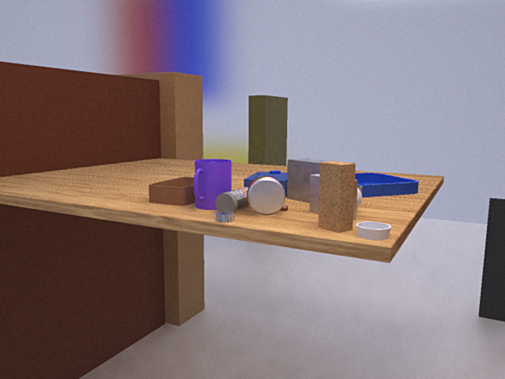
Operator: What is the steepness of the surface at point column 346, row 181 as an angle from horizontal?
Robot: 90°
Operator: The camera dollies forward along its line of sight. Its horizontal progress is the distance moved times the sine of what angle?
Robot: 81°
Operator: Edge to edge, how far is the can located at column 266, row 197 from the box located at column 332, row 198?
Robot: 12 cm
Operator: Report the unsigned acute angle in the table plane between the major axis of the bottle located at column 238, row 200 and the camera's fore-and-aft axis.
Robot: 28°
